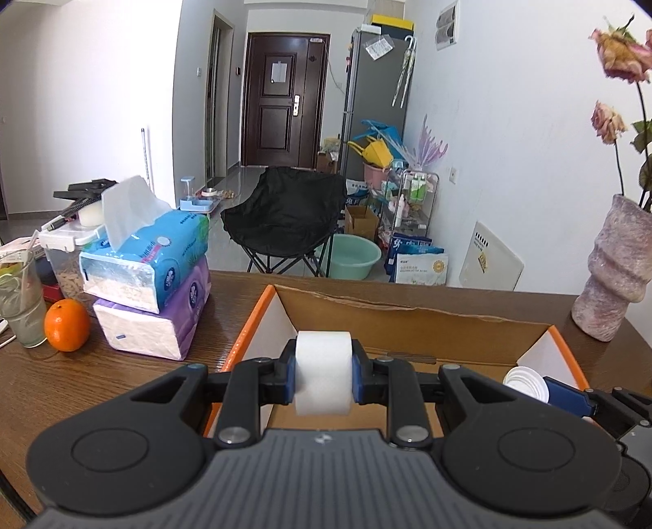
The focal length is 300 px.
Q: how far away is the dark wooden desk located at [122, 366] from the camera in this shot
A: Around 262 mm
Q: How far off is point [216, 76] from whoever took this picture?
A: Around 2991 mm
Q: Depth estimate for point [489, 91], please.
A: Around 1129 mm
Q: Camera distance of the orange located at [67, 324]?
A: Around 243 mm
Q: camera to the white tape roll located at [323, 372] distance pls
A: Around 114 mm
Q: Looking at this photo, would you say point [401, 113] is nearer to the camera than the open cardboard box located at [408, 322]? (Y/N)
A: N
Q: is point [385, 150] more distant from the lens than point [464, 265]
(Y/N)
A: Y
